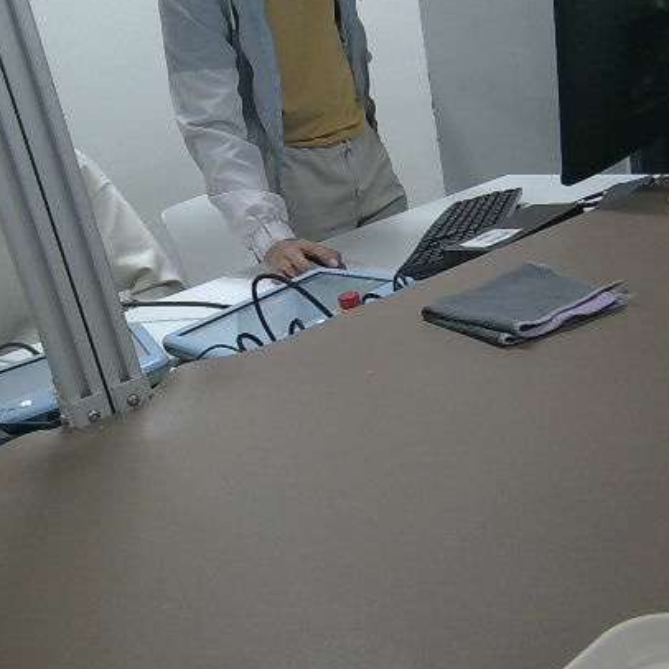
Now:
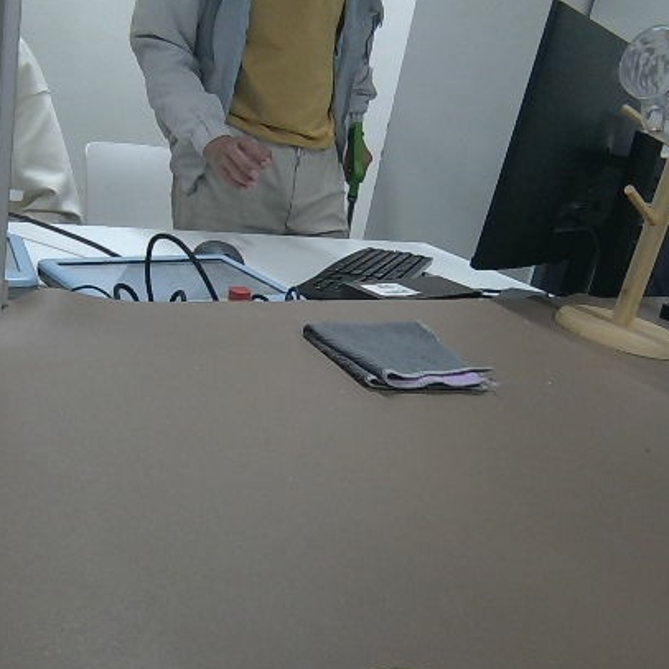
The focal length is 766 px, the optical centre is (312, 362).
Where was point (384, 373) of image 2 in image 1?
[515, 327]
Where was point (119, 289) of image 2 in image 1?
[241, 339]
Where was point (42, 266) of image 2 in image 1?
[166, 342]
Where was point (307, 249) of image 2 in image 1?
[395, 228]
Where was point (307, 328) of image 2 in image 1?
[425, 311]
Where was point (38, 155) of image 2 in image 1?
[124, 242]
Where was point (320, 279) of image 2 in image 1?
[419, 253]
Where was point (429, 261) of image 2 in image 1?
[518, 192]
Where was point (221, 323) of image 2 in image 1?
[344, 337]
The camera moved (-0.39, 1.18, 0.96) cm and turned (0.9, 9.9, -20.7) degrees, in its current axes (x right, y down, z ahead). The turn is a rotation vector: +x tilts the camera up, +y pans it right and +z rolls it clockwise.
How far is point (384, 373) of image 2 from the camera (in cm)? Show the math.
Same point in image 1: (515, 327)
Lens distortion: small
Without the rotation = (515, 327) rotated by (-0.9, -9.9, 20.7) degrees = (378, 388)
Shift in y = 388 - 373 = 15 px
Pixels from centre = 388 - 362 = 26 px
Depth = (focal length * move down - pixels from centre * move ahead) / shift = (766 * 1.18 - 26 * 0.96) / 15 = (903.88 - 24.96) / 15 = 878.92 / 15 = 58.6 cm
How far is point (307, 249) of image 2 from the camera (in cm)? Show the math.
Same point in image 1: (395, 228)
Lens distortion: small
Without the rotation = (395, 228) rotated by (-0.9, -9.9, 20.7) degrees = (304, 255)
Shift in y = 255 - 249 = 6 px, too small to triangulate
Depth: about 148.8 cm
